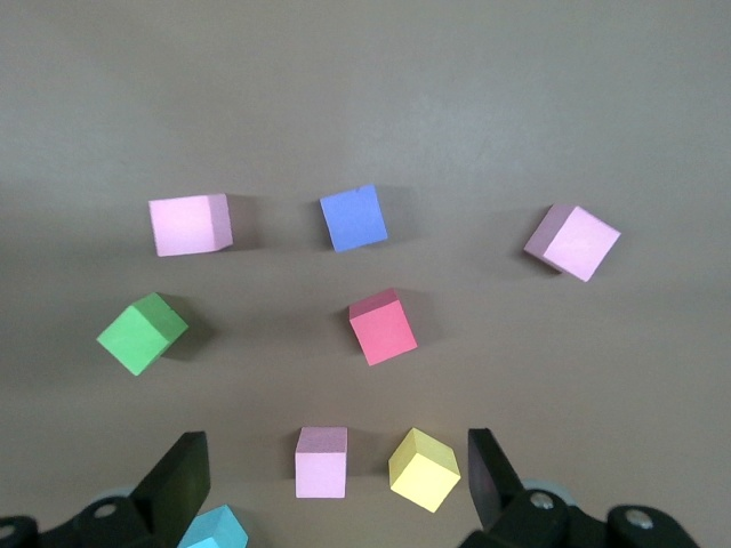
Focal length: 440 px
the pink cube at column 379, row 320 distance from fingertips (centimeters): 32.5
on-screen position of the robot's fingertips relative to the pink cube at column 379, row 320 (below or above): below
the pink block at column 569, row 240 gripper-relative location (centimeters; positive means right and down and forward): [+22.8, -6.2, +31.3]
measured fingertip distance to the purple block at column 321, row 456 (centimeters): 39.0
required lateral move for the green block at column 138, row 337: left
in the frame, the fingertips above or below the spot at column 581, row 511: above
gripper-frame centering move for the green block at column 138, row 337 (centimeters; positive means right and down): [-24.2, +4.6]
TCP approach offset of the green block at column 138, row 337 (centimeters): 32.5
